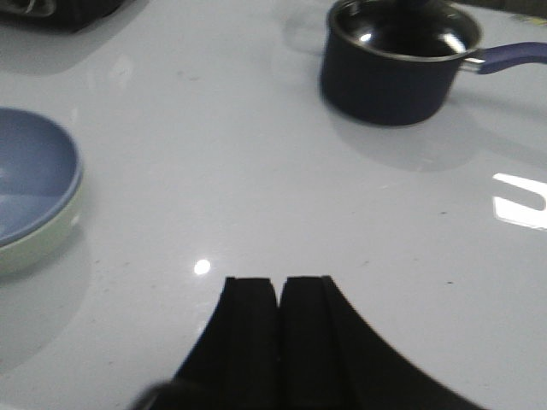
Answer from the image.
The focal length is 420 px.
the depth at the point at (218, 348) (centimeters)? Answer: The estimated depth of the point at (218, 348) from the camera is 8.4 centimeters.
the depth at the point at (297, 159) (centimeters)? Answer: The estimated depth of the point at (297, 159) from the camera is 45.2 centimeters.
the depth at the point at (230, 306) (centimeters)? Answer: The estimated depth of the point at (230, 306) from the camera is 10.0 centimeters.
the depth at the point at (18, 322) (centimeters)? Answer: The estimated depth of the point at (18, 322) from the camera is 30.4 centimeters.
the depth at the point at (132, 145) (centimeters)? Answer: The estimated depth of the point at (132, 145) from the camera is 44.8 centimeters.
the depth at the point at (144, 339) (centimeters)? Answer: The estimated depth of the point at (144, 339) from the camera is 30.3 centimeters.
